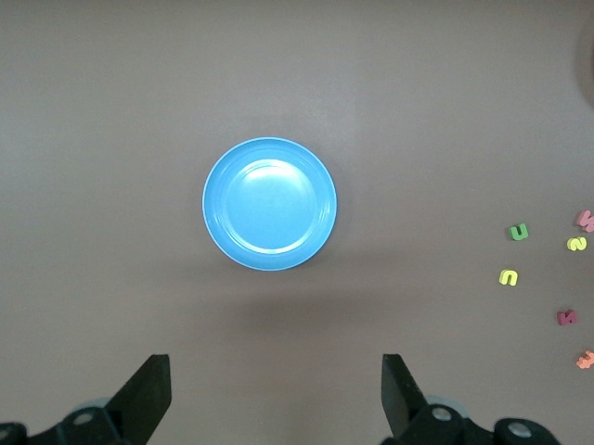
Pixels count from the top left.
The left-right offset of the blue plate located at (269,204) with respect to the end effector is 1.4 inches to the left.
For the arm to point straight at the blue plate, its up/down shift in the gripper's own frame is 2.4 inches up.
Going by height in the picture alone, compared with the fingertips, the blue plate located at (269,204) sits higher.
